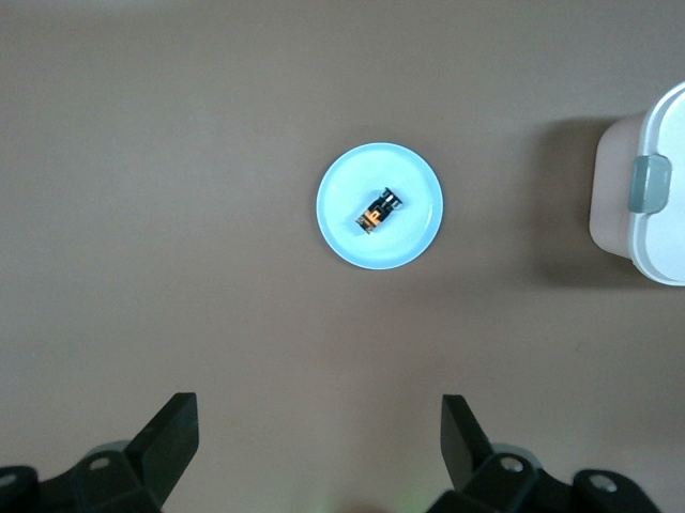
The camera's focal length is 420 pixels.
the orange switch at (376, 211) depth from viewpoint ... 598 millimeters.
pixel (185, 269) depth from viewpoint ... 648 millimeters.
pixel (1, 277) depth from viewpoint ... 651 millimeters.
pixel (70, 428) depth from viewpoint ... 691 millimeters.
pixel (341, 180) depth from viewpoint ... 618 millimeters.
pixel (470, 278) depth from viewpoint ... 648 millimeters.
